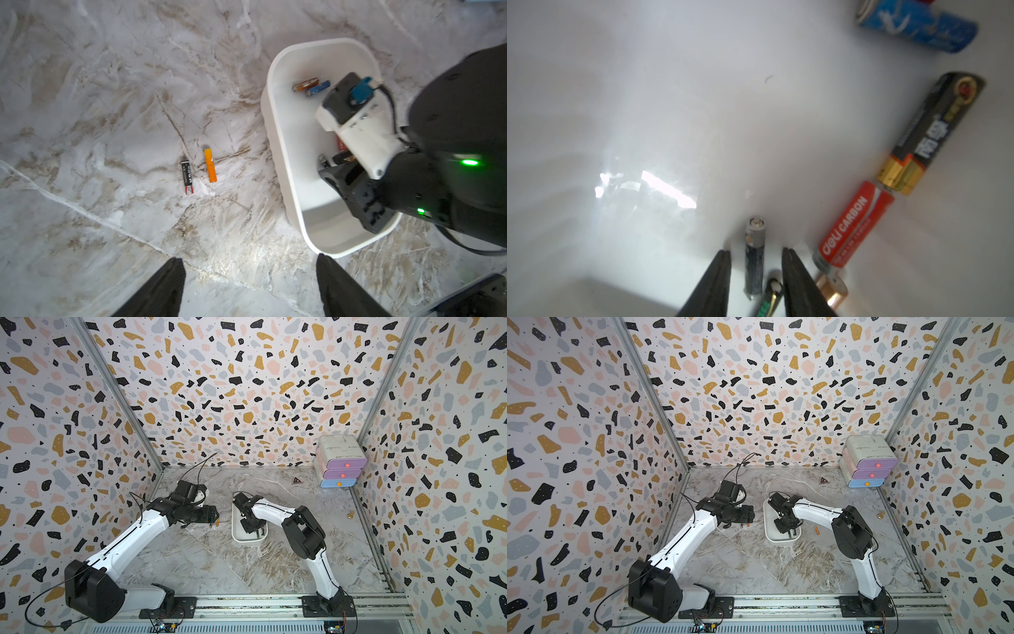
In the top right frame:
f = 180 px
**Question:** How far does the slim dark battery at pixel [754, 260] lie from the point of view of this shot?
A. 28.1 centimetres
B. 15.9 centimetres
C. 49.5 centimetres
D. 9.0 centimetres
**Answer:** D

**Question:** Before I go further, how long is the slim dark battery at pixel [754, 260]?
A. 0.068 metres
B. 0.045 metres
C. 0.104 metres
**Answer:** B

